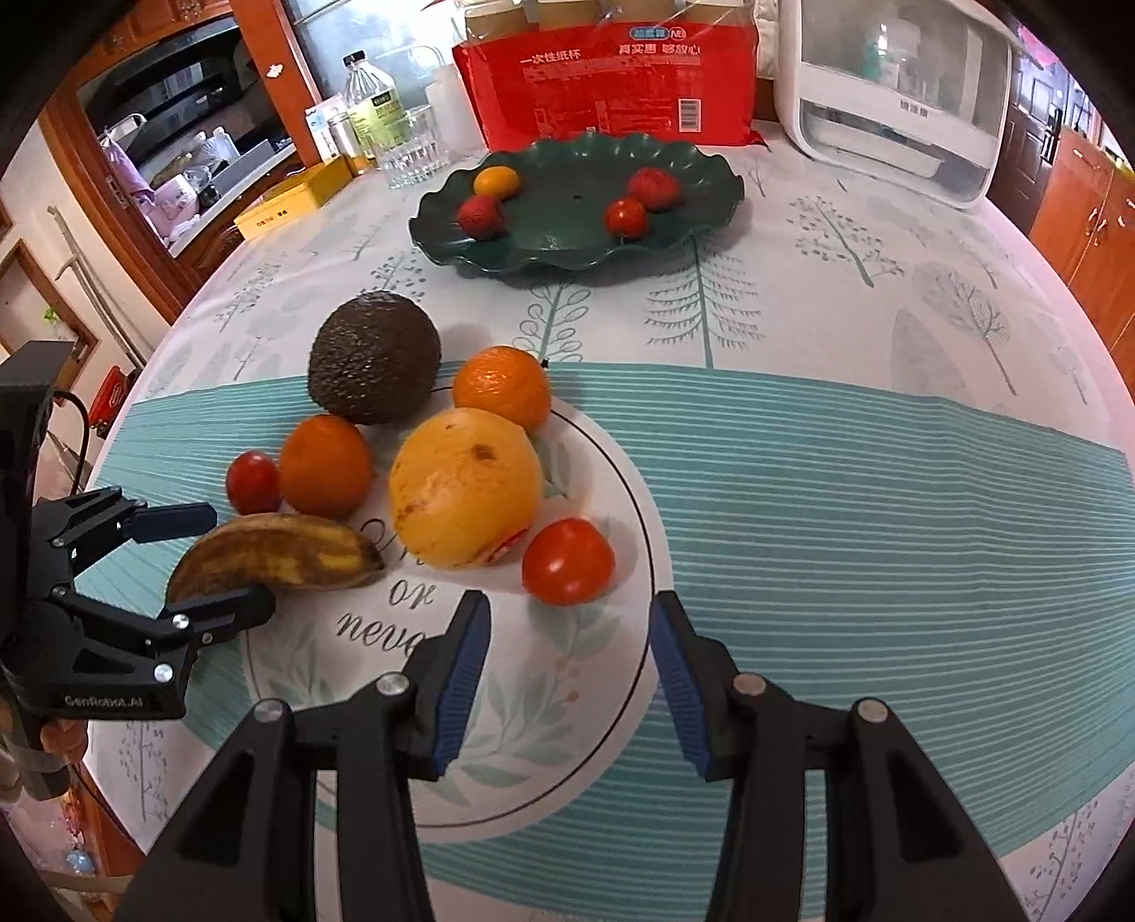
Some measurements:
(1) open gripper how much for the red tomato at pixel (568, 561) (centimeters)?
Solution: 3.0 cm
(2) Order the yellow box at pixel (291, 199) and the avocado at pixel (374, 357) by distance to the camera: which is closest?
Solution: The avocado
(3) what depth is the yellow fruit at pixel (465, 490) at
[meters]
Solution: 0.123 m
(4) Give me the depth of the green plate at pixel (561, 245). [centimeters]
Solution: 24.3 cm
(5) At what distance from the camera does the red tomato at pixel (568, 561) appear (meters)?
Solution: 0.132 m
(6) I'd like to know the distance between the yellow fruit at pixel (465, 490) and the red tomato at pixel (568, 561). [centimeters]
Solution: 3.8 cm
